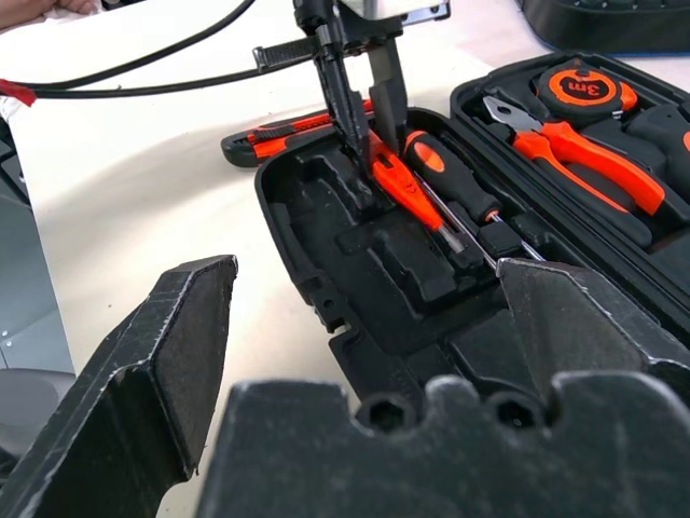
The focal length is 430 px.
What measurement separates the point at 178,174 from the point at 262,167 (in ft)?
0.287

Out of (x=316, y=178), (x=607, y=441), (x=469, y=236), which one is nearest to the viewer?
(x=607, y=441)

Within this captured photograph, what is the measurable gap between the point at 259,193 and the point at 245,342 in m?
0.087

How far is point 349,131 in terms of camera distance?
0.247 m

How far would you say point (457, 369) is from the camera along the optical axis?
7.63 inches

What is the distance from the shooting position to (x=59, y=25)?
0.503 m

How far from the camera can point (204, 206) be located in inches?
11.44

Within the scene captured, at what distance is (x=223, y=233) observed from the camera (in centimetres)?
27.3

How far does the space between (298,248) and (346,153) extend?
8.3 centimetres

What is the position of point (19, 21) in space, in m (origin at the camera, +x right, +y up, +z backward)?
(-0.387, 0.284, -0.507)

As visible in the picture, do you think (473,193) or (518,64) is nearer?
(473,193)

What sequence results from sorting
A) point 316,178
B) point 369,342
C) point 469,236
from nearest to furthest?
point 369,342
point 469,236
point 316,178

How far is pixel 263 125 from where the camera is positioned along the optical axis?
324 millimetres

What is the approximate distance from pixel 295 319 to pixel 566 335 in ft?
0.555

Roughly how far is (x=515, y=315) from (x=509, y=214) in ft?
0.550

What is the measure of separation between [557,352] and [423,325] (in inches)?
5.35

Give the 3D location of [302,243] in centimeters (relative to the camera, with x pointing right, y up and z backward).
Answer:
(-2.3, 0.8, -24.8)

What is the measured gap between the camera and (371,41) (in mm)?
230

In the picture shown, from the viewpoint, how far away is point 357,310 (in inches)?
8.54

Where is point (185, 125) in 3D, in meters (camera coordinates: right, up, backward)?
(-0.130, 0.109, -0.352)

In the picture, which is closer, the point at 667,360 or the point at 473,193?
the point at 667,360

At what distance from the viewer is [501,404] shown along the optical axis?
0.166 feet
